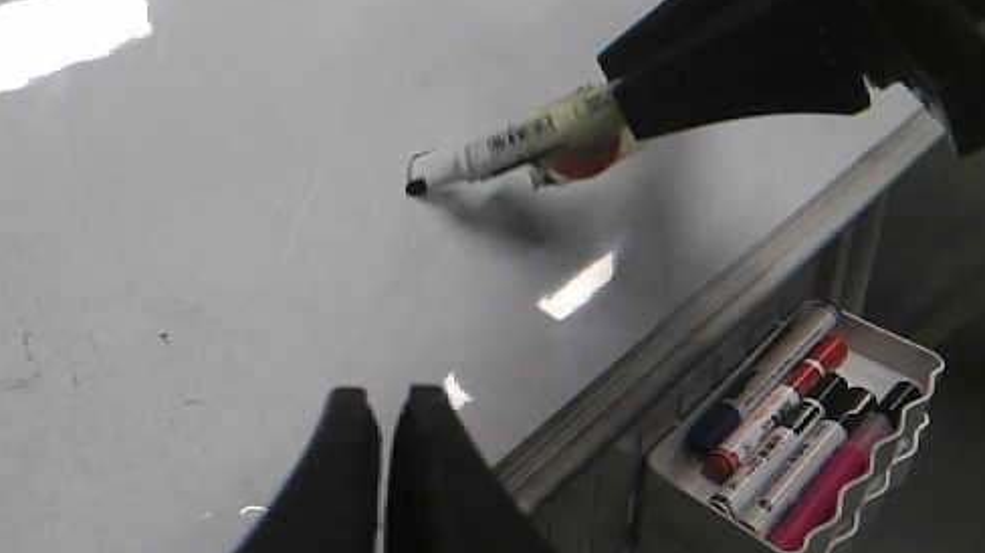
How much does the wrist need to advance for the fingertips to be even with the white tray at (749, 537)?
29.3 cm

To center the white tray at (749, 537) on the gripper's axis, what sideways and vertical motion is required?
18.1 cm right, then 26.2 cm down

